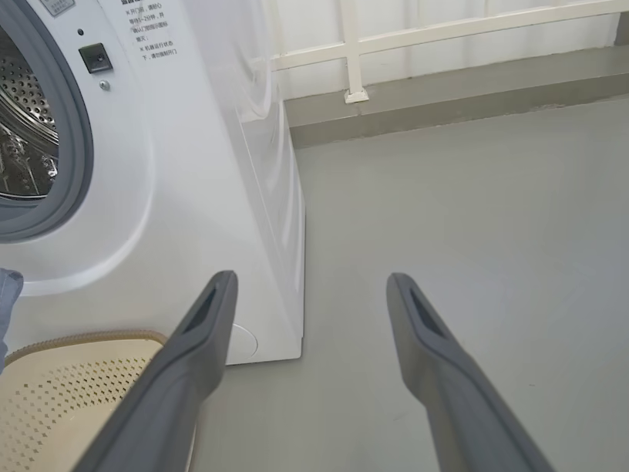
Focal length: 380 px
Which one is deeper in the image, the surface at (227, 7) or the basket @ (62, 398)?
The basket @ (62, 398)
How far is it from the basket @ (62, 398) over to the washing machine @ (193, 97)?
About 51.6 centimetres
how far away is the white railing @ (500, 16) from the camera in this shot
About 99.4 centimetres
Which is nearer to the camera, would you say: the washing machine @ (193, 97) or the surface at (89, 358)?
The washing machine @ (193, 97)
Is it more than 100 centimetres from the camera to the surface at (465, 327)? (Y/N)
N
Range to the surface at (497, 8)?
About 99.2 centimetres
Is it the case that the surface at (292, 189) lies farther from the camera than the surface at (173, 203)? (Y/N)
Y
